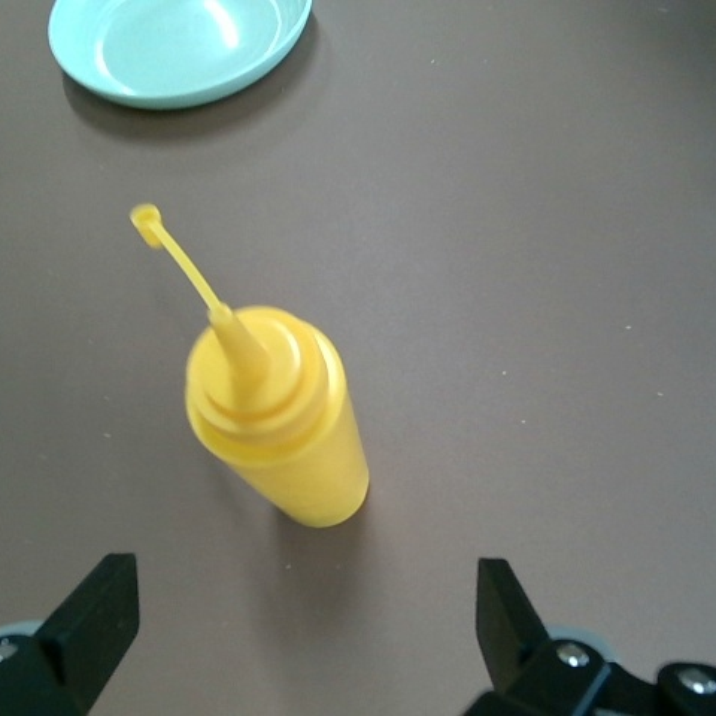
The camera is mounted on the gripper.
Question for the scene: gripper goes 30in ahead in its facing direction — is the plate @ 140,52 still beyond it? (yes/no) no
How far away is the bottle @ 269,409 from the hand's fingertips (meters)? 0.049
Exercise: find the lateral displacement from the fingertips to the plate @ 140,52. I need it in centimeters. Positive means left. 14.6
